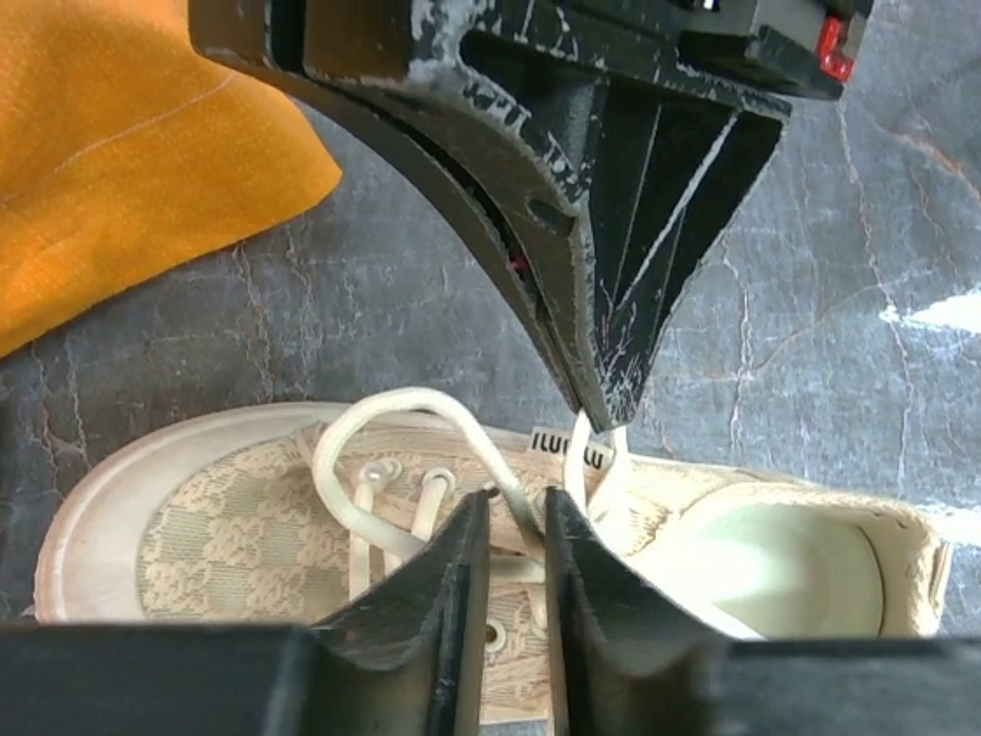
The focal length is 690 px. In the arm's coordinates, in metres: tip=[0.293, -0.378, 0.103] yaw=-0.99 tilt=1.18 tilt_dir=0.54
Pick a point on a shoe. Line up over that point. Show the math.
Shoe: at (271, 511)
Where the gripper would land: (509, 520)
Error right in the image: about -0.065 m
Error up in the image: about 0.007 m
Image right, in the arm's axes = (cos(yaw), sin(yaw)) = (cos(-0.99), sin(-0.99)) = (0.549, -0.836)
Image up, in the arm's axes = (-sin(yaw), cos(yaw)) = (0.836, 0.549)
Move = error right * image right + error up * image up = -0.065 * (0.549, -0.836) + 0.007 * (0.836, 0.549) = (-0.030, 0.058) m
New position = tip + move = (0.293, -0.378) + (-0.030, 0.058) = (0.263, -0.320) m
Distance to move = sqrt((-0.030)^2 + 0.058^2) = 0.065 m
Lined up already (within 0.02 m)? 0.065 >= 0.02, so no
